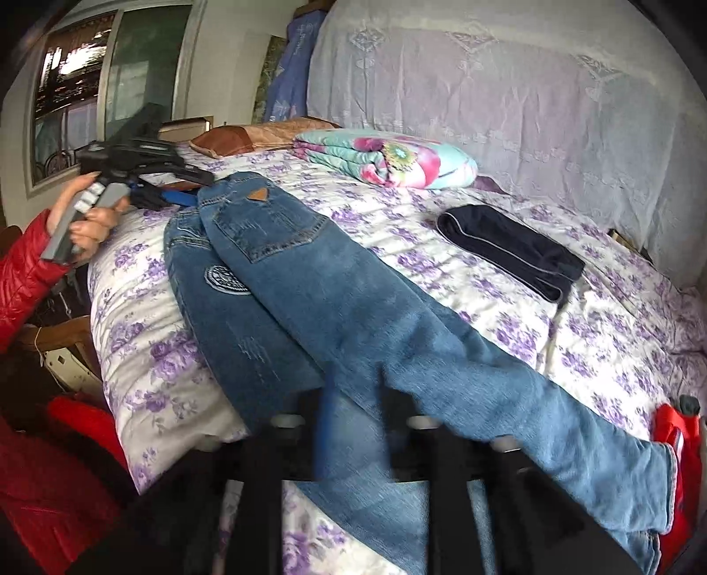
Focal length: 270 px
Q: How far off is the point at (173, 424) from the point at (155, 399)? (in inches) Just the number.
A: 1.0
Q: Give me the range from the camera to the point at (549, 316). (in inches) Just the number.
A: 12.2
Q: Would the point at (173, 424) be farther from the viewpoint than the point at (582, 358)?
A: No.
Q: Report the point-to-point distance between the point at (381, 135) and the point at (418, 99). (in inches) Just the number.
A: 11.3
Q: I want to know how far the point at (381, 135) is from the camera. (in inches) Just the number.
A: 28.7
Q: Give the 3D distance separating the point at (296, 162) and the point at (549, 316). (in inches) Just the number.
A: 27.0
